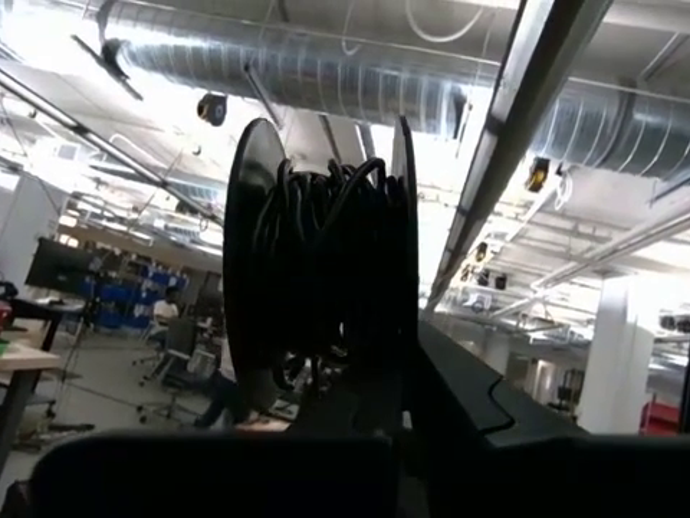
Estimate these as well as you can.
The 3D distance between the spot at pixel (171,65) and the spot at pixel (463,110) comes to 1.8 meters.
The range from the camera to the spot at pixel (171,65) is 2.9 meters.
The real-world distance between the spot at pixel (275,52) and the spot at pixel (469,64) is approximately 1.1 meters.
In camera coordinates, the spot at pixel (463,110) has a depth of 2.5 meters.
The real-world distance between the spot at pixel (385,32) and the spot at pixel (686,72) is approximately 1.5 meters.
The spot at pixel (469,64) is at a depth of 2.4 meters.
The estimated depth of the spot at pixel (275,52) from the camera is 2.7 meters.
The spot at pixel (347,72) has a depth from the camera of 2.6 meters.
